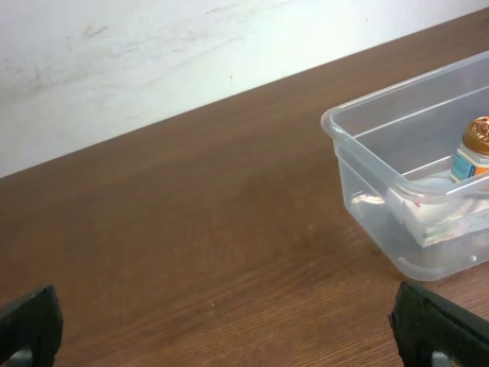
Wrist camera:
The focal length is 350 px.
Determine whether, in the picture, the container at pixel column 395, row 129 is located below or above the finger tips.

In the picture, the container at pixel column 395, row 129 is above the finger tips.

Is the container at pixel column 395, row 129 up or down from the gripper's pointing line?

Go down.

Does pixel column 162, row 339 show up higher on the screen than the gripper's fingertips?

No.

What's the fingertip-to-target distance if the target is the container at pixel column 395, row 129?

I'd put it at 279 mm.

